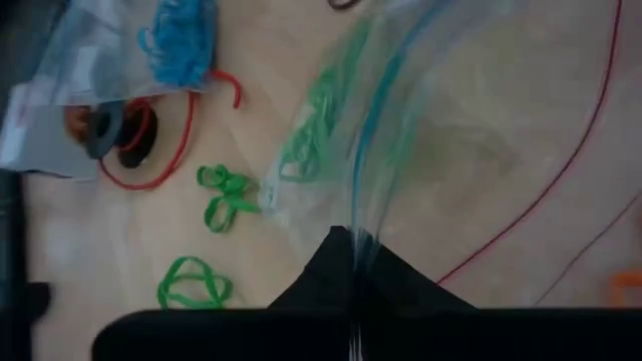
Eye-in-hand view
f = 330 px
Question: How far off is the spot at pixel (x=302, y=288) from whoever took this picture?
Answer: around 6.5 cm

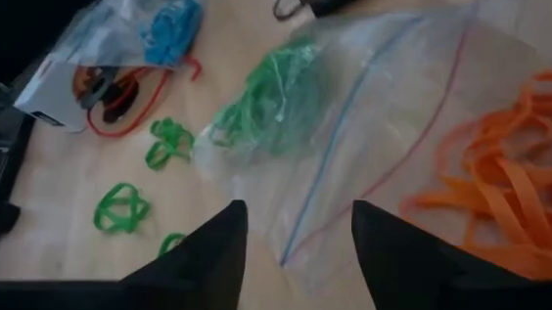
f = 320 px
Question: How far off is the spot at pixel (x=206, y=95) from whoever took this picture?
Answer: around 30.7 cm

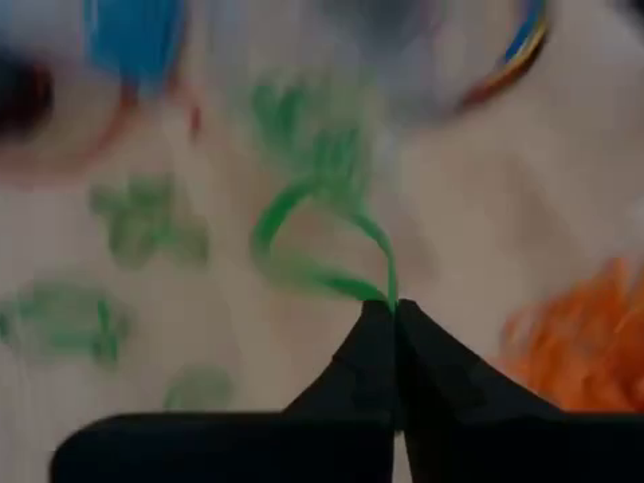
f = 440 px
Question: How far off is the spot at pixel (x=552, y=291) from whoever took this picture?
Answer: around 24.9 cm

